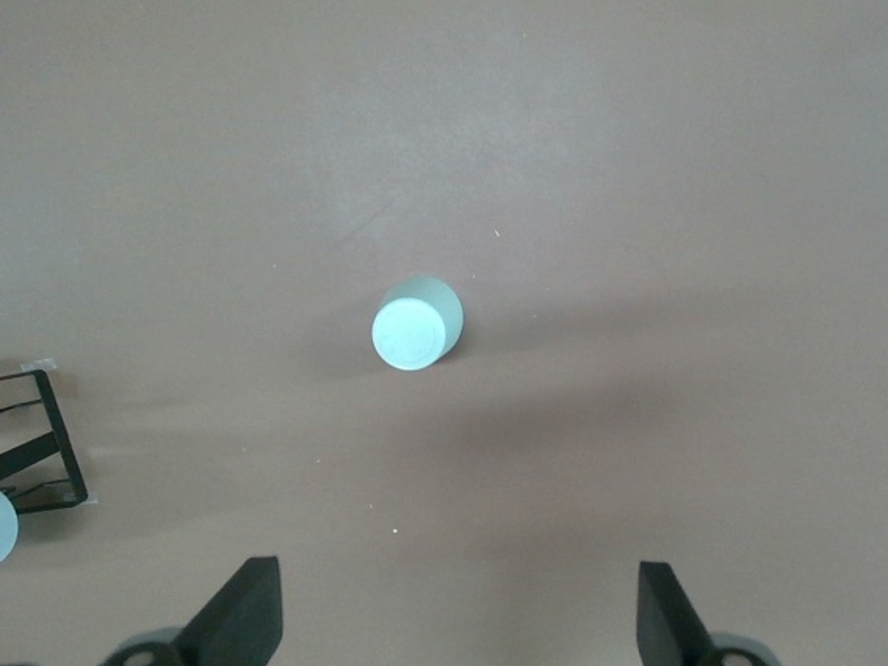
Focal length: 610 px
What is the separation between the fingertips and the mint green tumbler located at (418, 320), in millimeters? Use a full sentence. The mint green tumbler located at (418, 320) is located 315 millimeters from the end effector's fingertips.
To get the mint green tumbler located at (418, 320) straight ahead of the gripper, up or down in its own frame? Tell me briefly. The gripper should go up.
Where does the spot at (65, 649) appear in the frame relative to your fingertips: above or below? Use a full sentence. In the frame, the spot at (65, 649) is below the fingertips.
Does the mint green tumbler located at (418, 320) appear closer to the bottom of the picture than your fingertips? No.
